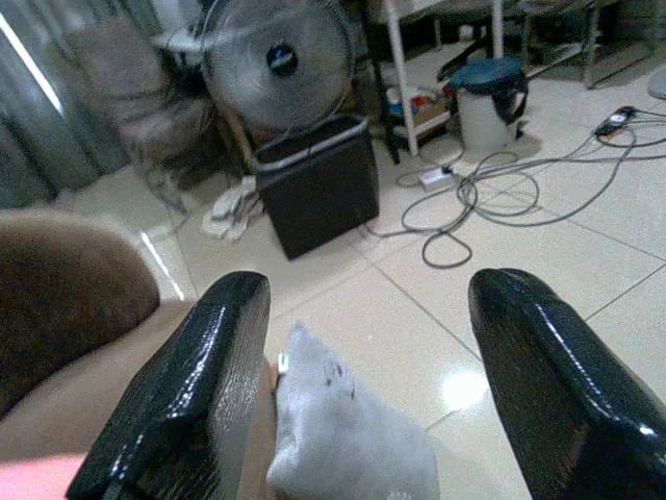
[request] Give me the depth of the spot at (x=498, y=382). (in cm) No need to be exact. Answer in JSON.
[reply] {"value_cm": 9}
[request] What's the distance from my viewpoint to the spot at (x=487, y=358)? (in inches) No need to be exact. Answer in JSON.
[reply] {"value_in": 4}
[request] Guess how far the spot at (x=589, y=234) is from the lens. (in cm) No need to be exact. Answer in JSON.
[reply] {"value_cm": 118}
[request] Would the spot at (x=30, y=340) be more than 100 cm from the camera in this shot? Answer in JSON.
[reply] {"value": false}
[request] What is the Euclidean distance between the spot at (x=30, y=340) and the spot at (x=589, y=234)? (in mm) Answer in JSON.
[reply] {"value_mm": 1329}
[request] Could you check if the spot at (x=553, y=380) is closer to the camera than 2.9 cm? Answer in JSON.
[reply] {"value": false}
